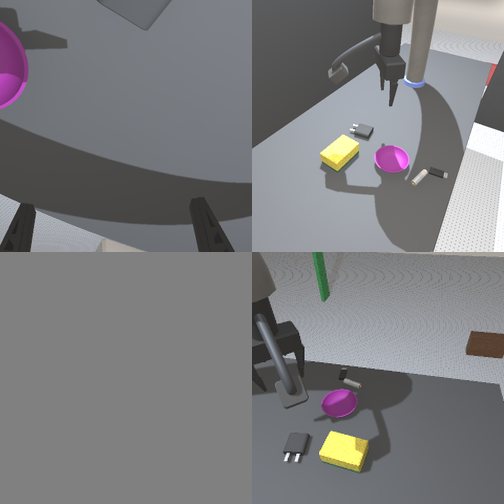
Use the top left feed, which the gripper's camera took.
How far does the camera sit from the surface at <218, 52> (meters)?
Around 0.234 meters
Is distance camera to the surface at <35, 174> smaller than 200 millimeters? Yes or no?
No
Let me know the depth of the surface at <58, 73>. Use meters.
Around 0.234 meters
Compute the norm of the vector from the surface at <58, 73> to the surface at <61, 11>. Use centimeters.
Around 5.4 centimeters
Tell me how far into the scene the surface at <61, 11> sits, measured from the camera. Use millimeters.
Around 198 millimeters
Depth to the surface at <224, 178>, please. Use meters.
Around 0.354 meters
